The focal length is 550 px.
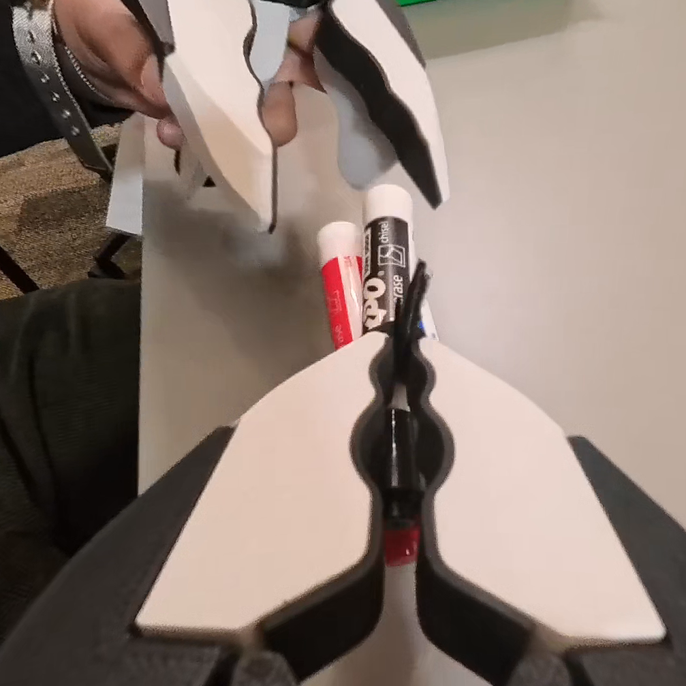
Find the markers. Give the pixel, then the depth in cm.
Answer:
[374,278], 17.2 cm

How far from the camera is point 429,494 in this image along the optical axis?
0.268 ft

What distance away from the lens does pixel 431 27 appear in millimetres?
424

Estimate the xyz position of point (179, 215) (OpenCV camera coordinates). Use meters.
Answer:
(-0.090, -0.071, 0.329)

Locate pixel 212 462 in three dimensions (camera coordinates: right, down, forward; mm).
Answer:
(-20, 20, 91)

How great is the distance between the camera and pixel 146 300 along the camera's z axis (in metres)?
0.29

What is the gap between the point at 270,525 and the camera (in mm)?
78

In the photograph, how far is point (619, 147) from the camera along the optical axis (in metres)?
0.32

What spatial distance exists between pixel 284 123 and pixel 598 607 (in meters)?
0.24

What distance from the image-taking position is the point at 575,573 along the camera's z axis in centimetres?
6.7

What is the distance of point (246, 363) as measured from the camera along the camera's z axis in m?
0.26

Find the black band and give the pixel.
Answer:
(406,321)

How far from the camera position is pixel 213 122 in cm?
17.1
